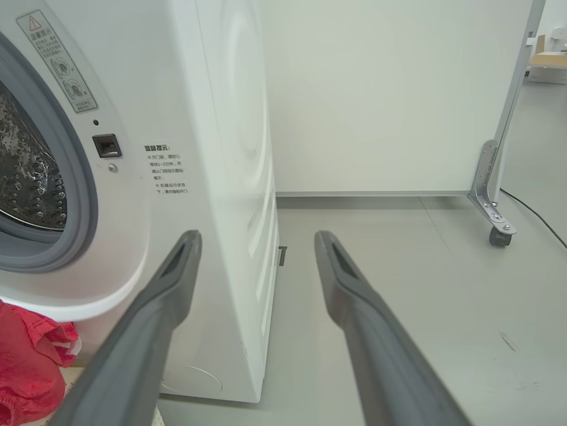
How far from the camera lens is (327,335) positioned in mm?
609

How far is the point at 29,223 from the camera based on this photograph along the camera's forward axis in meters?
0.37

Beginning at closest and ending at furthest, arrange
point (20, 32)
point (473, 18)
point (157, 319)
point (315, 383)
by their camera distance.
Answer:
point (157, 319)
point (20, 32)
point (315, 383)
point (473, 18)

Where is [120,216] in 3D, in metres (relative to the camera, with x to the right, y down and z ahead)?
(-0.172, 0.004, 0.290)

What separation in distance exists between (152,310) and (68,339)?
14.78 inches

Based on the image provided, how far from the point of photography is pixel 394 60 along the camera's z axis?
75.0 cm

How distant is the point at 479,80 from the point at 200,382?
0.92 meters

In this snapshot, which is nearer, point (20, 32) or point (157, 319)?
point (157, 319)

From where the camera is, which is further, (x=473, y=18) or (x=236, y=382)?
(x=473, y=18)

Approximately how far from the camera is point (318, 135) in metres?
0.86

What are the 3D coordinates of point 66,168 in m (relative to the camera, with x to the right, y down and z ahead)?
(-0.208, -0.043, 0.254)

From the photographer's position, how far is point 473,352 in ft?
1.89

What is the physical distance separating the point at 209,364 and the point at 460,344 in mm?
482

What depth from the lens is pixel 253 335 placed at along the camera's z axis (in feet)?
1.38

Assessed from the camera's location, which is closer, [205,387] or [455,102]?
[205,387]

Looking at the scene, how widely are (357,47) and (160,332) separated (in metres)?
0.83

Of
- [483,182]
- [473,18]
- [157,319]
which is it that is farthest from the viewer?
[483,182]

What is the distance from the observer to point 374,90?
79.0 centimetres

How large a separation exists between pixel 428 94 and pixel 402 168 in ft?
0.70

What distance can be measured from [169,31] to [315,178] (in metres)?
0.78

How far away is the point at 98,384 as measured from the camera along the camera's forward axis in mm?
50

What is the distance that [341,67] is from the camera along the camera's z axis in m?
0.76

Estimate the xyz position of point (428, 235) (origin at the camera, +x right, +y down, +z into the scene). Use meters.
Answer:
(0.411, 0.064, 0.883)
